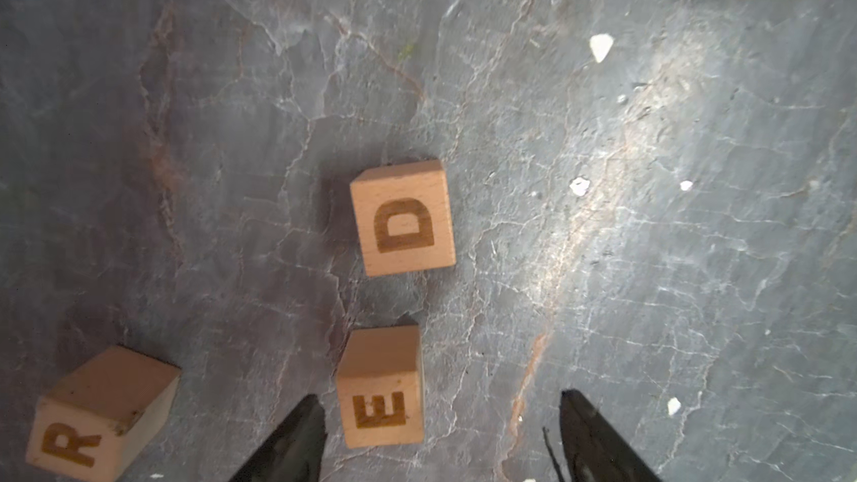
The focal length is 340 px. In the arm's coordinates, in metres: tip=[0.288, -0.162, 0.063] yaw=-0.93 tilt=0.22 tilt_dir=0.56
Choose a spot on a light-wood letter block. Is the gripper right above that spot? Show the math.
Light-wood letter block: at (380, 367)
Spot straight below the gripper: (439, 305)
Error right in the picture ~ -0.022 m
Error up in the picture ~ -0.010 m
Picture right, in the arm's axes = (cos(yaw), sin(yaw)) = (cos(-0.93), sin(-0.93)) = (0.598, -0.802)
Picture up, in the arm's axes = (-sin(yaw), cos(yaw)) = (0.802, 0.598)
Move = error right * picture right + error up * picture up = -0.022 * (0.598, -0.802) + (-0.010) * (0.802, 0.598) = (-0.021, 0.012) m
Target = tip + move = (0.288, -0.162) + (-0.021, 0.012) = (0.267, -0.150) m
Distance to move = sqrt((-0.021)**2 + 0.012**2) = 0.024 m
Lined up (within 0.02 m)? 0.024 >= 0.02, so no
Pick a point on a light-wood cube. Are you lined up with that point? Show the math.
Light-wood cube: at (103, 411)
Spot straight below the gripper: (439, 305)
Error right in the picture ~ -0.126 m
Error up in the picture ~ -0.025 m
Picture right, in the arm's axes = (cos(yaw), sin(yaw)) = (cos(-0.93), sin(-0.93)) = (0.598, -0.802)
Picture up, in the arm's axes = (-sin(yaw), cos(yaw)) = (0.802, 0.598)
Move = error right * picture right + error up * picture up = -0.126 * (0.598, -0.802) + (-0.025) * (0.802, 0.598) = (-0.095, 0.086) m
Target = tip + move = (0.288, -0.162) + (-0.095, 0.086) = (0.193, -0.076) m
Distance to move = sqrt((-0.095)**2 + 0.086**2) = 0.128 m
Lined up (within 0.02 m)? 0.128 >= 0.02, so no
